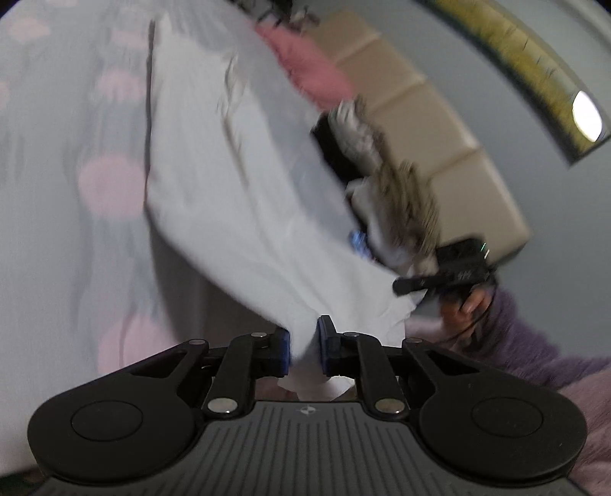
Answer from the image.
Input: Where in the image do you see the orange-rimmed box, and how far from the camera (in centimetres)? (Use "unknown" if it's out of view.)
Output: unknown
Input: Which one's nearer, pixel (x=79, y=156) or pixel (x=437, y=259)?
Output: Pixel (x=79, y=156).
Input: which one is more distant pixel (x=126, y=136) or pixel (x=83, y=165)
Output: Pixel (x=126, y=136).
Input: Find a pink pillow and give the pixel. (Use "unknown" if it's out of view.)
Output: (x=305, y=72)
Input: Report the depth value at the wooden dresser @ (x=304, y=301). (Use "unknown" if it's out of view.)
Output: unknown
